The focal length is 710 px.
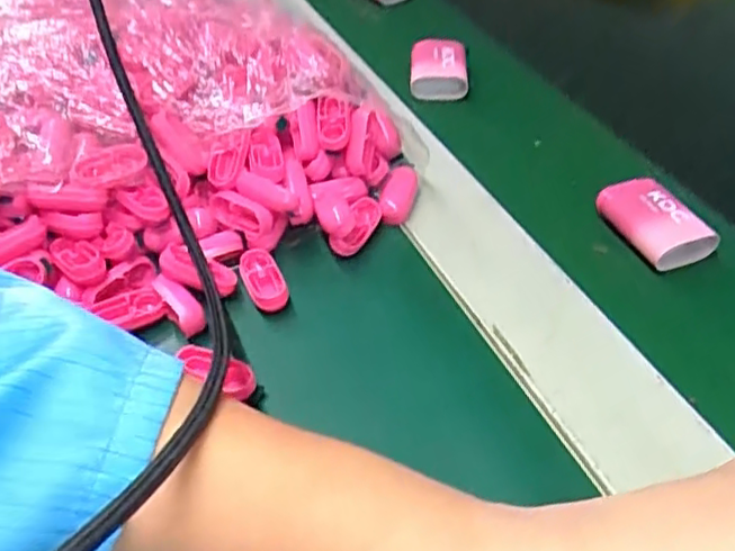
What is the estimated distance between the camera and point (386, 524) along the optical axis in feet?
0.532

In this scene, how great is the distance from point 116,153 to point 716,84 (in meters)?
0.488

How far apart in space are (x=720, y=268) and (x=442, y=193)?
1.325 feet

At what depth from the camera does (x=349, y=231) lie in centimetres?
32.1

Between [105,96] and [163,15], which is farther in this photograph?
[163,15]

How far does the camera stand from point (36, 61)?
32.7cm

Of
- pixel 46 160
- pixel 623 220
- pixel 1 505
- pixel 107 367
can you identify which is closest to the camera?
pixel 1 505

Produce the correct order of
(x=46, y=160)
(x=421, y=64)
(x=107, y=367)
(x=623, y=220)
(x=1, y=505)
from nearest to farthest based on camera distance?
1. (x=1, y=505)
2. (x=107, y=367)
3. (x=46, y=160)
4. (x=623, y=220)
5. (x=421, y=64)

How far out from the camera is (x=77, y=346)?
19.8 cm

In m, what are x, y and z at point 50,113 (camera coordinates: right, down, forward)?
(-0.143, -0.073, 0.322)

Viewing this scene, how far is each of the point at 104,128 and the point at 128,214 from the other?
4.1cm

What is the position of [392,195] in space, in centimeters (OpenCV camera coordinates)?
(1.2, -3.9, 35.0)

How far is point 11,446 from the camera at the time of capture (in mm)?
177

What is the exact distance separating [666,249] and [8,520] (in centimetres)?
27.3

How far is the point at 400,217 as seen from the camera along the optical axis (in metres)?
0.348

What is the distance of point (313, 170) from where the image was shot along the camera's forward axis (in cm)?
35.1

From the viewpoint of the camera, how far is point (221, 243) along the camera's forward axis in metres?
0.325

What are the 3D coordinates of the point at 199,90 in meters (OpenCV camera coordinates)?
(-0.078, -0.086, 0.330)

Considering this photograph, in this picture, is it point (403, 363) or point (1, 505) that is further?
point (403, 363)

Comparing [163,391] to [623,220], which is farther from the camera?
[623,220]

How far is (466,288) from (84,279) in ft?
0.533

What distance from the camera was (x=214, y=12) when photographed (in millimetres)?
389

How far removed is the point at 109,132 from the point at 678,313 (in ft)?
1.739
